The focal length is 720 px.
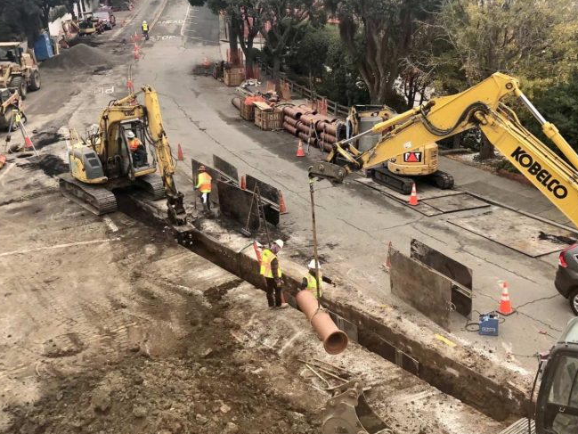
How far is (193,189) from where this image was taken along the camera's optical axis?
24.0 meters

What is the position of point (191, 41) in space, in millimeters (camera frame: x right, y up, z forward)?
(-7528, 13547, 55978)

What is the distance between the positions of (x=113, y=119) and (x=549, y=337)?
14141 millimetres

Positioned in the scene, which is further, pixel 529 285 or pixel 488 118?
pixel 529 285

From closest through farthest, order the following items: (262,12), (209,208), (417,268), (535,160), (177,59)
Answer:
1. (535,160)
2. (417,268)
3. (209,208)
4. (262,12)
5. (177,59)

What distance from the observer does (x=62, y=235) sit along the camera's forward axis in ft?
69.1

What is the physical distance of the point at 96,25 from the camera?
200 ft

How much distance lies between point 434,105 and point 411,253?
4174 millimetres

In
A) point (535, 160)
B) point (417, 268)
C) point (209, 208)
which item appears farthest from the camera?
point (209, 208)

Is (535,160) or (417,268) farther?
(417,268)

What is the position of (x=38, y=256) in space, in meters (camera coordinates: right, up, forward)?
(-6.57, -1.01, 19.82)

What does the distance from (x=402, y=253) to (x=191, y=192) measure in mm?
9198

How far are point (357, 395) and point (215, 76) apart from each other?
33.5 m

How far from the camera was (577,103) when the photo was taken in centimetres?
2068

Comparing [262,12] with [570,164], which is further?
[262,12]

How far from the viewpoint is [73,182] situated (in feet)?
78.3

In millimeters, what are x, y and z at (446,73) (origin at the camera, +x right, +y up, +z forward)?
(5940, 5405, 26701)

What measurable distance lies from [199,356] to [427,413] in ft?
15.3

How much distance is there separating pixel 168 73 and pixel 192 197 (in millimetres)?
22831

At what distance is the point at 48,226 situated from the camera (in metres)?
21.8

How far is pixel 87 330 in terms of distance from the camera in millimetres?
15846

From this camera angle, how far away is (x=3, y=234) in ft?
70.3

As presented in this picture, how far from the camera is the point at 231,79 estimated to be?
3969cm
